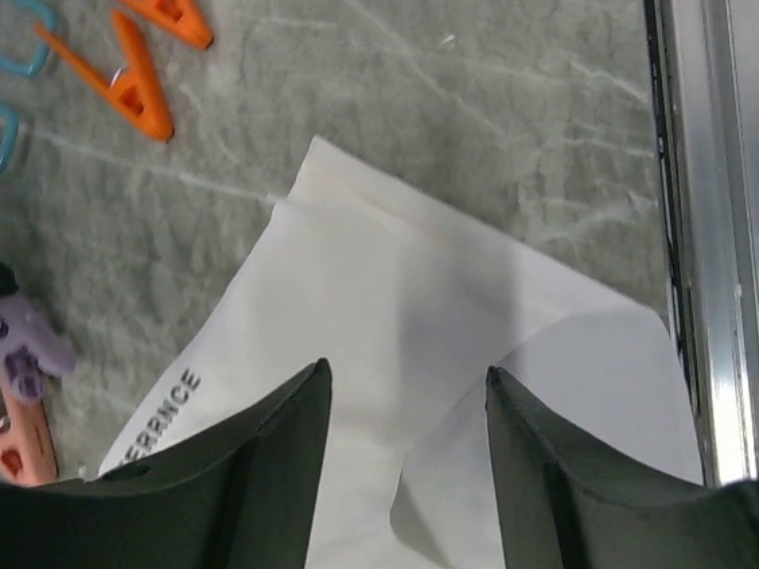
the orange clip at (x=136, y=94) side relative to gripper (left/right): Left.
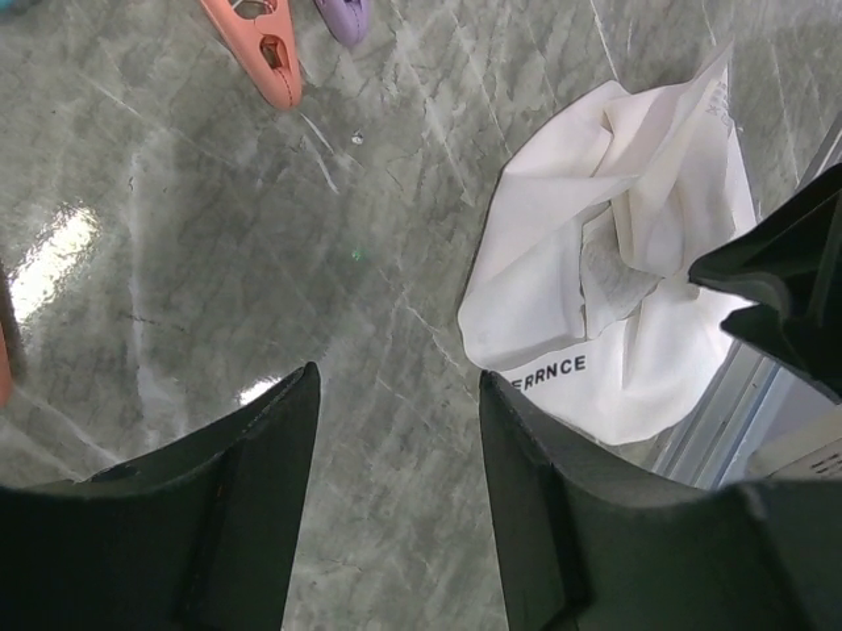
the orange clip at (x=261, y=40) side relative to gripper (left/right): Left.
